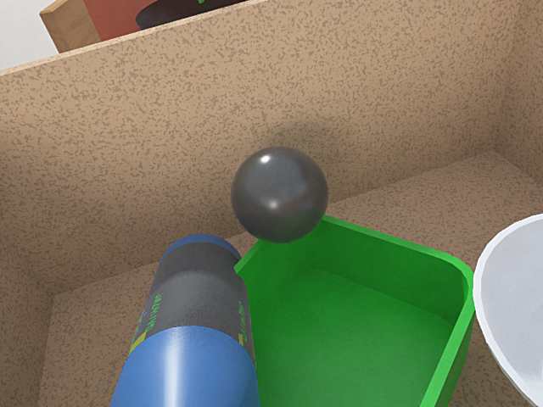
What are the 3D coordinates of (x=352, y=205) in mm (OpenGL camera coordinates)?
(66, -2, -353)

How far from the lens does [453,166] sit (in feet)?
1.202

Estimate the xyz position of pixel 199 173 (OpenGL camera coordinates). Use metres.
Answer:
(-0.051, 0.021, -0.308)

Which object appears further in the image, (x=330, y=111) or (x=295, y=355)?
(x=330, y=111)

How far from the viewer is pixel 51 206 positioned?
0.292 metres

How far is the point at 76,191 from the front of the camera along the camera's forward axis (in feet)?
0.954

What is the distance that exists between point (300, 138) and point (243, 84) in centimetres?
6.0

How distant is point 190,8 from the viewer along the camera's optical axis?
0.430 meters

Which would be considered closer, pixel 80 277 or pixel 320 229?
pixel 320 229

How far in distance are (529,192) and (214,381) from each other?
0.285 meters

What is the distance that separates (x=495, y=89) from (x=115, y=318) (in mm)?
331

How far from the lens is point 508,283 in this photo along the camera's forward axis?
8.13 inches

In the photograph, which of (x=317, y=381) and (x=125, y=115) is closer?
(x=317, y=381)

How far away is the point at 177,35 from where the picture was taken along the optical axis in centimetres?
24.9

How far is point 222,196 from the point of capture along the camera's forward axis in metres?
0.325

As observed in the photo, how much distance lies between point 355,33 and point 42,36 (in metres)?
2.085

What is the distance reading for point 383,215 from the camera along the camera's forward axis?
338 mm
